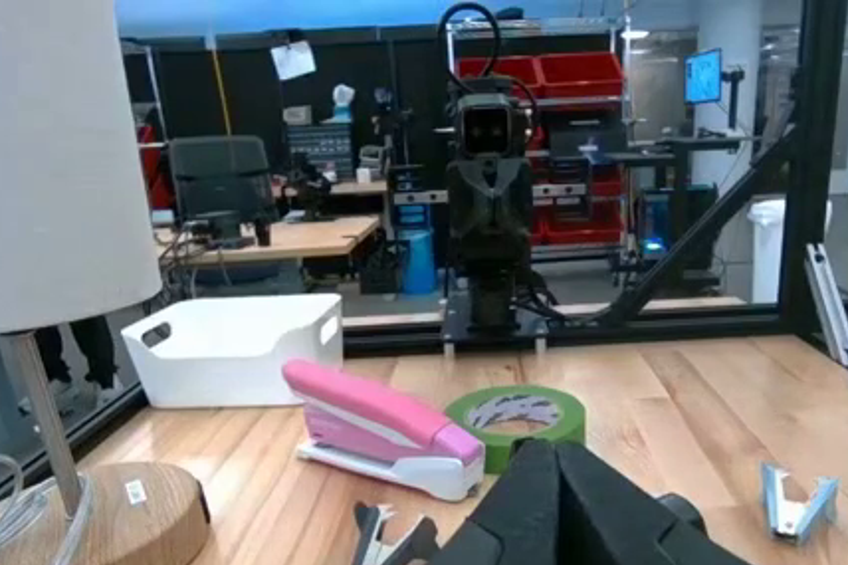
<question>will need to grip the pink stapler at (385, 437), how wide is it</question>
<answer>approx. 6.6 cm</answer>
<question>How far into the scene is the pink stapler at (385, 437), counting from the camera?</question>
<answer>approx. 47.3 cm</answer>
